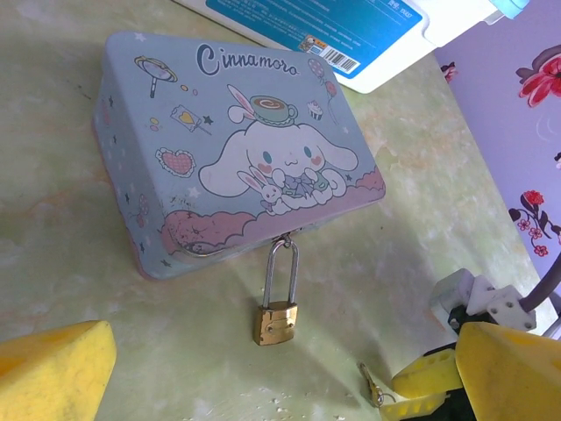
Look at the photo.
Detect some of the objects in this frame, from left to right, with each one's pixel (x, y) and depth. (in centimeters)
blue Cinnamoroll tin box: [212, 152], 18.6 cm
brass padlock: [275, 322], 23.4 cm
white plastic jug: [366, 43], 35.4 cm

